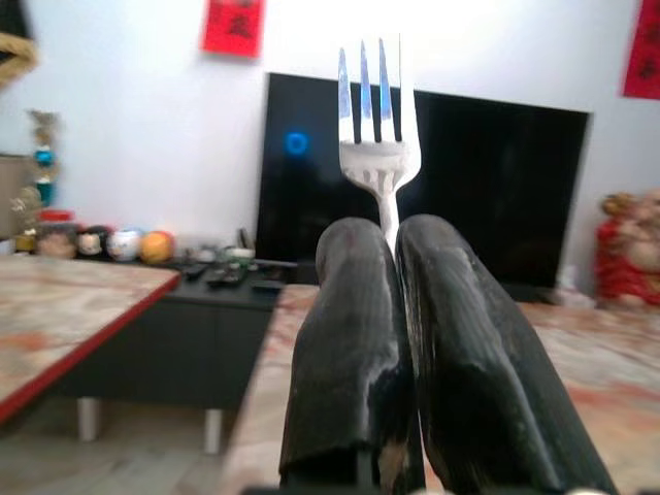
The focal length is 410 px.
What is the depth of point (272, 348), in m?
0.542
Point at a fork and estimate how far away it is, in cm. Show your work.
Pixel: (378, 167)
Endpoints: (340, 151), (417, 142)
Apparent size = √((417 − 340)² + (151 − 142)²) = 78 px
Actual size ≈ 2.3 cm
Depth = focal length × actual size ÷ apparent size = 410 × 2.3 ÷ 78 = 12.1 cm
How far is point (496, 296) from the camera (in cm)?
6.9
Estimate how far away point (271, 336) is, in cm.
58.0
